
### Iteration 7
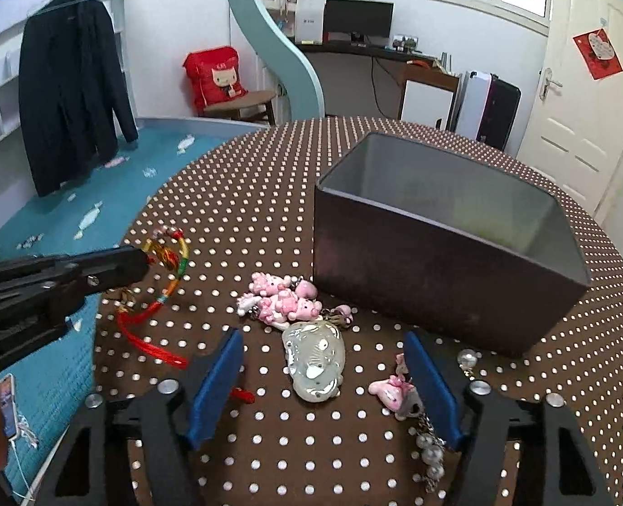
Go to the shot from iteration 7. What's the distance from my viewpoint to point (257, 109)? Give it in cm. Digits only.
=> 162.8

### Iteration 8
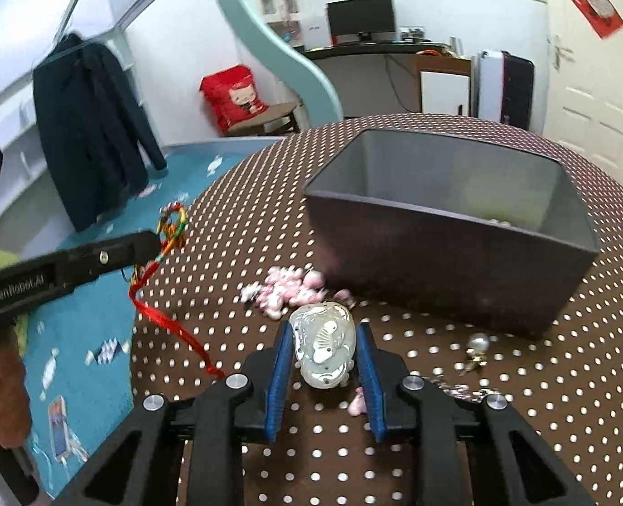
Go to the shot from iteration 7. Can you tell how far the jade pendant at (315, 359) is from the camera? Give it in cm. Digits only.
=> 12.4
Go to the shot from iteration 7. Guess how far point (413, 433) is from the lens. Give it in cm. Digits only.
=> 10.4
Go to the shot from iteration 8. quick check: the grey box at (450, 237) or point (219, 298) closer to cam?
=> grey box at (450, 237)
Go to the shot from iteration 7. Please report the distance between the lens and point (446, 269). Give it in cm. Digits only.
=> 11.5
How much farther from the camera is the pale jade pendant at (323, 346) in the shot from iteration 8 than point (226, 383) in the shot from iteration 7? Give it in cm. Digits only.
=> 2.6
